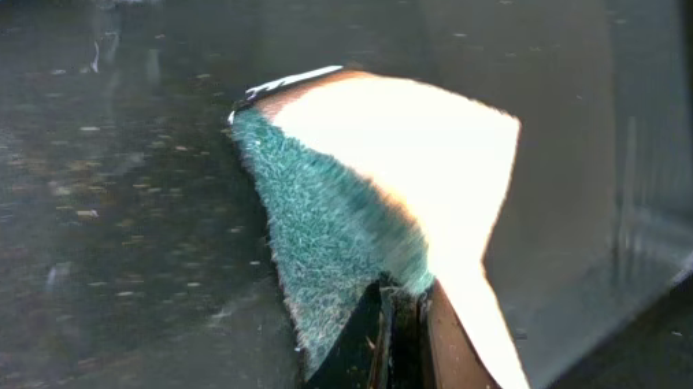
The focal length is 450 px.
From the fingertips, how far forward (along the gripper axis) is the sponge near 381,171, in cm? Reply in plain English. Along where the gripper points, the separation between its tips and the sponge near 381,171 is 2.2 cm.
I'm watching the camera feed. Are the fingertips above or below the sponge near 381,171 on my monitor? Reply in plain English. In the picture, the fingertips are below the sponge near 381,171.
